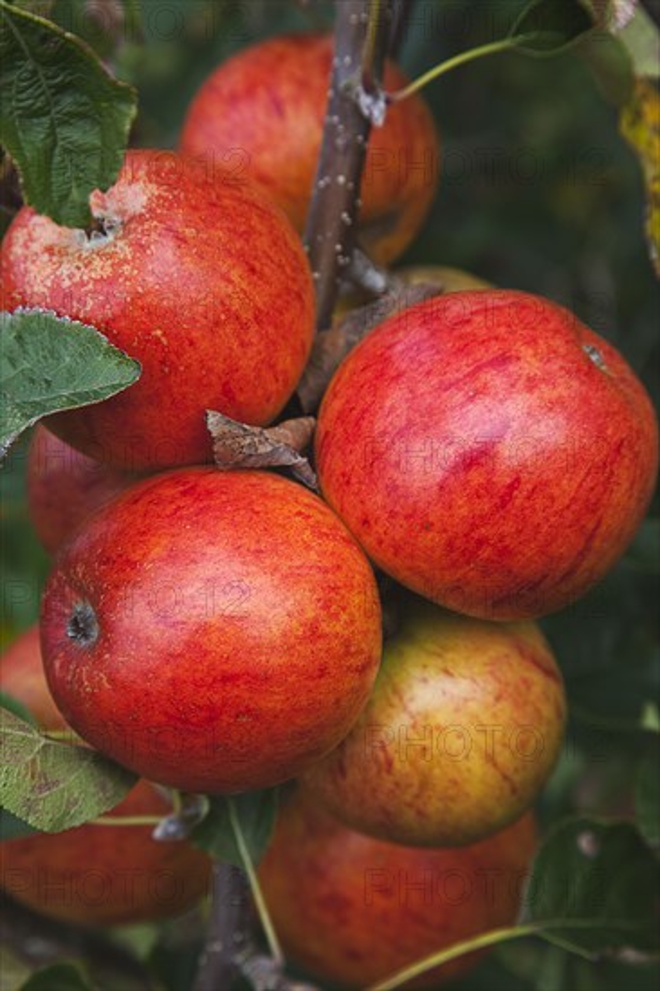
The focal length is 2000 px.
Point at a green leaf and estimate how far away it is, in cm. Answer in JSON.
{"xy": [238, 817], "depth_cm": 45.2}
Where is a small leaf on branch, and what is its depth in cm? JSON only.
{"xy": [354, 336], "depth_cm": 45.1}
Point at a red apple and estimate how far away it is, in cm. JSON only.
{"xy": [211, 631], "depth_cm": 39.1}
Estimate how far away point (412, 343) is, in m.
0.41
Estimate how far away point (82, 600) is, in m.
0.41
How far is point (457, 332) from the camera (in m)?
0.41
